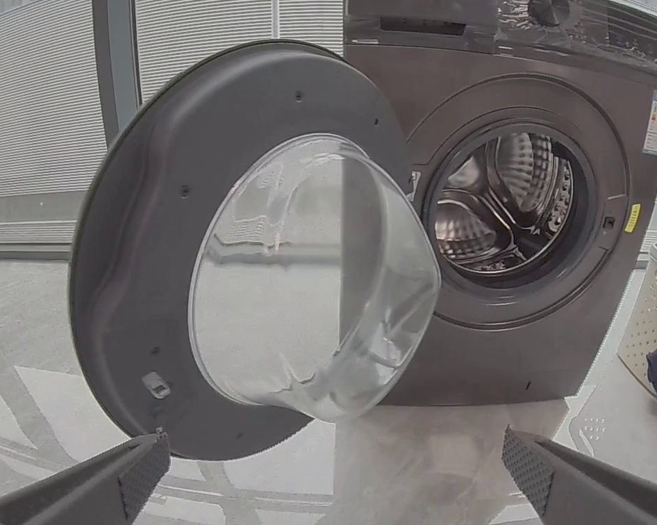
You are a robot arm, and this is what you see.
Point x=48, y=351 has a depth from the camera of 887 mm.
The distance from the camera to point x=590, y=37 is 401 mm.
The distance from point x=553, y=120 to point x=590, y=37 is 141 mm.
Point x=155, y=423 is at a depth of 268 mm.
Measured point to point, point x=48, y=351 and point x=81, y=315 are 961 mm apart.
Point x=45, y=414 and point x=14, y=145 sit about 1234 mm from each other.
